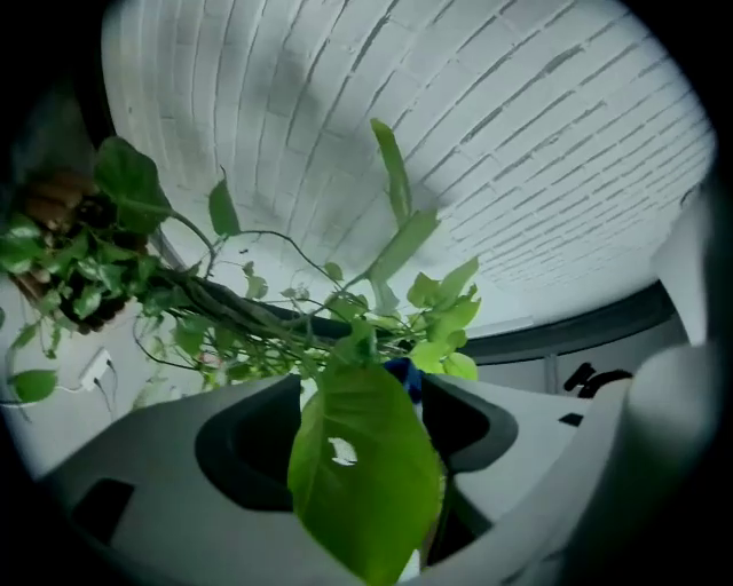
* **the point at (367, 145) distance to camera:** 12.8in
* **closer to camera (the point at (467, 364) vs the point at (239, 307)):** the point at (239, 307)
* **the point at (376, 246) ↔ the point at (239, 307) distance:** 19.5in
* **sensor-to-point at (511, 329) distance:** 53.4in
